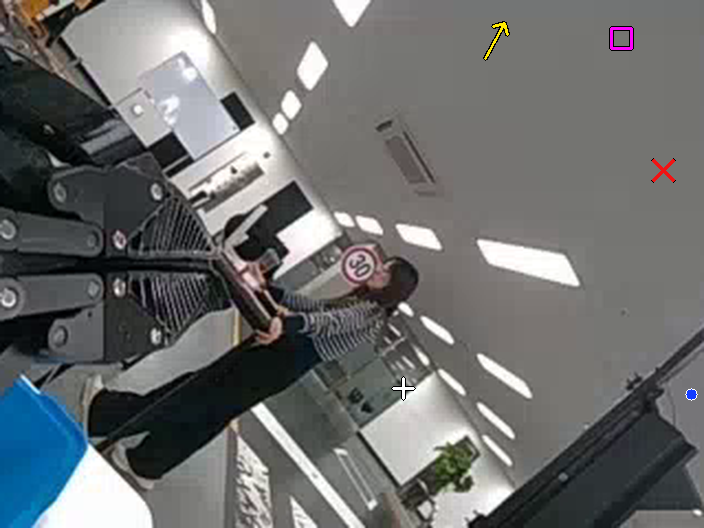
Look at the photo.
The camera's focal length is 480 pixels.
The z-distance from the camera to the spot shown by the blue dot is 9.8 feet.
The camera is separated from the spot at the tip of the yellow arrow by 8.0 feet.
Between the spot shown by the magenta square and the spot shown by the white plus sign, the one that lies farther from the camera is the spot shown by the white plus sign.
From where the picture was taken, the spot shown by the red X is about 7.1 feet away.
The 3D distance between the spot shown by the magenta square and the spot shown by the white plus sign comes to 20.3 feet.
